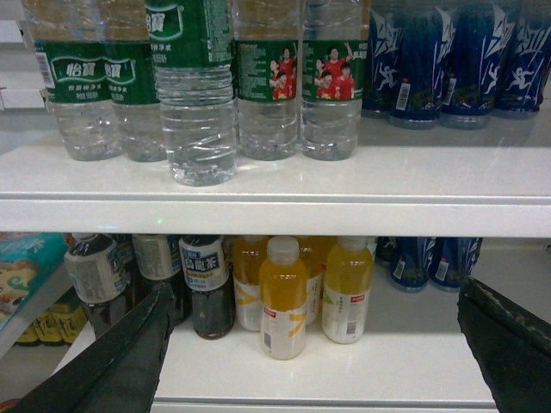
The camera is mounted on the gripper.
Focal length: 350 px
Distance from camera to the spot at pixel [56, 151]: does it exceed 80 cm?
No
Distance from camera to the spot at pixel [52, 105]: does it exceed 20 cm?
Yes
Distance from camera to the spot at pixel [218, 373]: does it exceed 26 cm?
Yes
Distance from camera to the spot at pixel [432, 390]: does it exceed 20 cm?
Yes
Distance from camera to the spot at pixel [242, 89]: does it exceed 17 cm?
Yes
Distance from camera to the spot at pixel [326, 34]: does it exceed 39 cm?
No
